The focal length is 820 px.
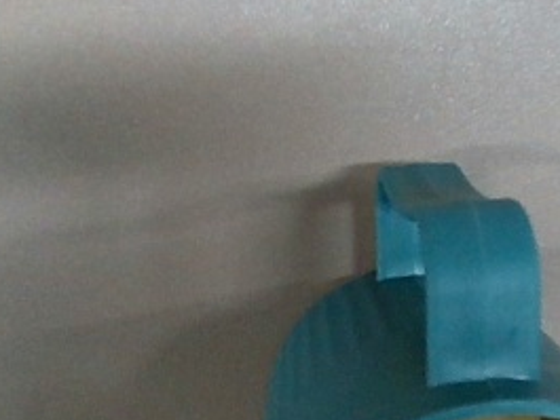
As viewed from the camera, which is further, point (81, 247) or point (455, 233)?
point (81, 247)

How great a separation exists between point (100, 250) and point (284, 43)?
0.07 metres

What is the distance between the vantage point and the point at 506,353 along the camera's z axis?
0.410ft

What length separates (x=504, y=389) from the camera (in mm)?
122

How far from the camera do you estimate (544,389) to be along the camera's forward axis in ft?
0.41

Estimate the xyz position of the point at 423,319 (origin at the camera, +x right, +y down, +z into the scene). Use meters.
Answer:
(0.029, 0.022, 0.160)

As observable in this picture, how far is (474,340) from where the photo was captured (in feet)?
0.41

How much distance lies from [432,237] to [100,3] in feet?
0.36

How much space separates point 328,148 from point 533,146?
0.05 metres

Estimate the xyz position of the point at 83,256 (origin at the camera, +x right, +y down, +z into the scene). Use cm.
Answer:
(-4.9, 1.2, 20.8)

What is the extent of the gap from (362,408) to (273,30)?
0.10 meters

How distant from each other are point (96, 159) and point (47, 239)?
2.4cm

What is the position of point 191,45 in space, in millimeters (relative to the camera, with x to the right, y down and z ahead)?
(-21, -39, 198)

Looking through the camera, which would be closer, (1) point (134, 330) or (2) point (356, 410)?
(2) point (356, 410)

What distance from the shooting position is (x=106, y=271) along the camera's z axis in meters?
0.21

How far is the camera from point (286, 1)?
19.6 centimetres

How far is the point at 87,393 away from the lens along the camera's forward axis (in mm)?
215

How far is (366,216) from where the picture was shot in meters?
0.21

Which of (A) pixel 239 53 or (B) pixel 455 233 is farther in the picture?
(A) pixel 239 53

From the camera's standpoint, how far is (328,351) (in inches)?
6.69

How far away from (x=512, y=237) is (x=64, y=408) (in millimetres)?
138
